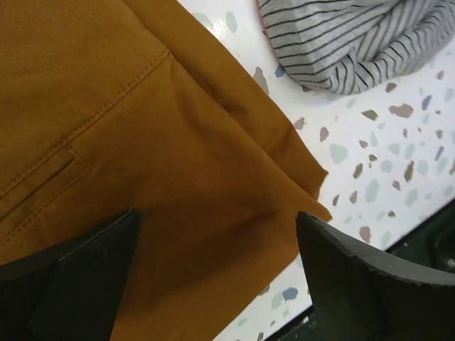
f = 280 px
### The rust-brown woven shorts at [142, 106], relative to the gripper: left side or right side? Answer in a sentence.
In the photo, the rust-brown woven shorts at [142, 106] are found to the left of the gripper.

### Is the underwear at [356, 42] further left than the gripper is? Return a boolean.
False

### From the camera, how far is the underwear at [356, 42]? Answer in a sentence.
The camera is separated from the underwear at [356, 42] by 17.9 cm.

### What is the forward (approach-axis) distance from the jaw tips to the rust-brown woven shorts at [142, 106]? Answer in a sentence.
The along-axis distance from the fingertips to the rust-brown woven shorts at [142, 106] works out to 3.2 cm.

